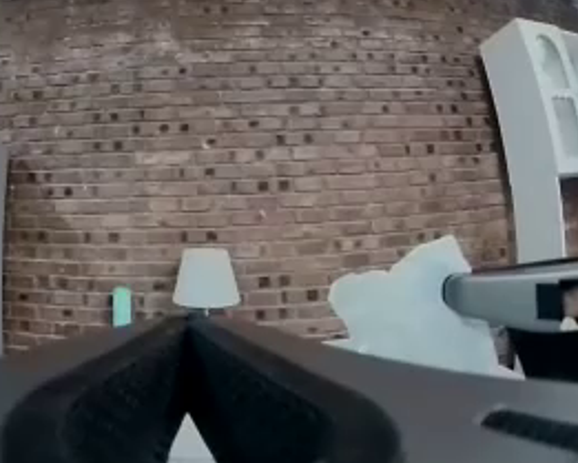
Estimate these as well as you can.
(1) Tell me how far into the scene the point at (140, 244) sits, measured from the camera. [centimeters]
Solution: approx. 111.9cm
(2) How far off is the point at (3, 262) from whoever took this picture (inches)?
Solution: approx. 38.2in
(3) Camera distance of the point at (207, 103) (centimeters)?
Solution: approx. 117.8cm
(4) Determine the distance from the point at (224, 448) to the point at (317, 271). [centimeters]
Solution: approx. 120.0cm
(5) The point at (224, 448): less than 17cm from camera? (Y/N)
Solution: Y
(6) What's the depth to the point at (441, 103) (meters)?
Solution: approx. 1.459m
